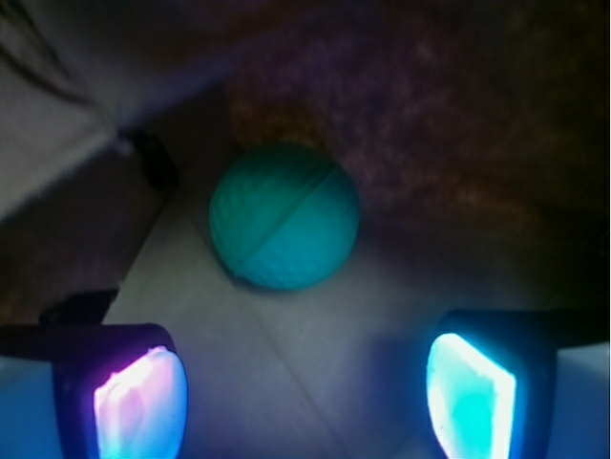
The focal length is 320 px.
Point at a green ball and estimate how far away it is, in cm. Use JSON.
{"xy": [284, 205], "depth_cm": 7.7}
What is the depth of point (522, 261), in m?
0.10
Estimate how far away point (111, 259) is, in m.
0.10
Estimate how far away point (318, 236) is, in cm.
7.9
